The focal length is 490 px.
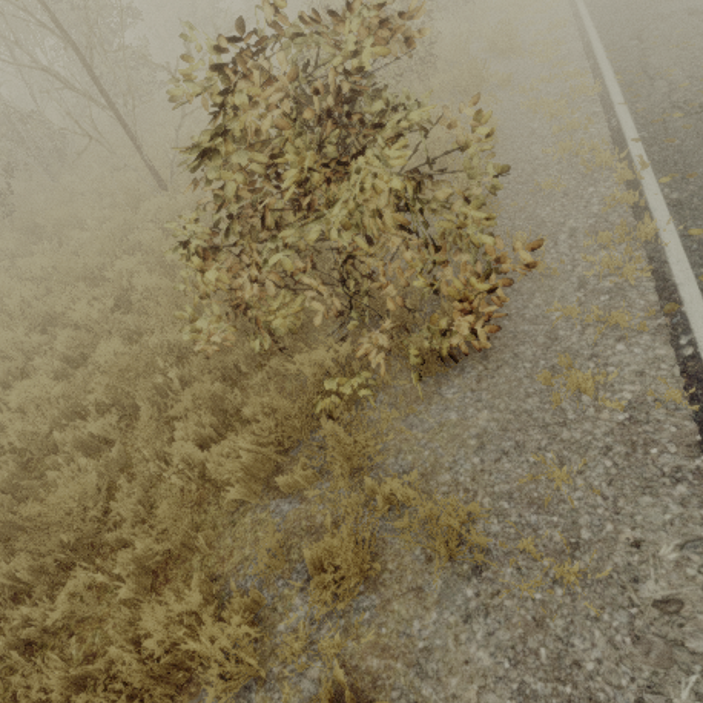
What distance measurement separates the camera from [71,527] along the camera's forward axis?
15.3 feet

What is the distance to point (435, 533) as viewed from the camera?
3392 mm

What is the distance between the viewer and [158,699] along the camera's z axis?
11.8ft

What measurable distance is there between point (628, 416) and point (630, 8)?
1225 centimetres

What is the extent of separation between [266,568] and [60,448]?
121 inches

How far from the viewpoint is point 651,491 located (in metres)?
3.41

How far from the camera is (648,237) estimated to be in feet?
16.7

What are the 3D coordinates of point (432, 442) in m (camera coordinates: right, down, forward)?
(0.71, 0.77, 4.27)

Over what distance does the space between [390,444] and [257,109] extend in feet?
9.40

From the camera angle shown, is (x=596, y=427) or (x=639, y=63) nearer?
(x=596, y=427)

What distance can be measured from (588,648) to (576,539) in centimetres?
64

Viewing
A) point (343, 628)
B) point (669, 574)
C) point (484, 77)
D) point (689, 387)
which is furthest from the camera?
point (484, 77)

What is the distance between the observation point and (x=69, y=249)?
892cm

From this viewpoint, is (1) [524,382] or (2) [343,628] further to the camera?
(1) [524,382]

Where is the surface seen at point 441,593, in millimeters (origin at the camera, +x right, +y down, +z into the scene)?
(626, 1620, 3433)

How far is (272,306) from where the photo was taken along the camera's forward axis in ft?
16.5

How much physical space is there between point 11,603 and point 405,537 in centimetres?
352

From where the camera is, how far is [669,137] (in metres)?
6.30

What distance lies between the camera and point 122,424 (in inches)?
220

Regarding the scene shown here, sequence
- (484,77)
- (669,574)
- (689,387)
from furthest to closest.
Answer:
(484,77) → (689,387) → (669,574)

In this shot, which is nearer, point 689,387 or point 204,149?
point 204,149

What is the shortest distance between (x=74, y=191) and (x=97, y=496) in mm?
9554

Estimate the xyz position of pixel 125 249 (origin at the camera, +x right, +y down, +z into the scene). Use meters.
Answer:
(-3.91, -1.83, 8.85)
